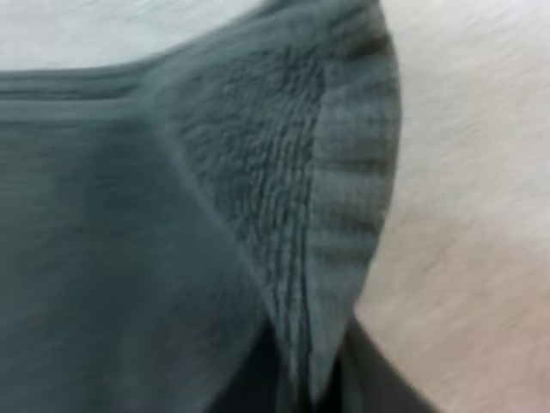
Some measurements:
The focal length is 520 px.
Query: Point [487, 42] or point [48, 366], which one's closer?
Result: Point [48, 366]
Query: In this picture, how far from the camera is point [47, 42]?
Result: 200 mm
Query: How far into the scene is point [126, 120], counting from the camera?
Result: 163 mm
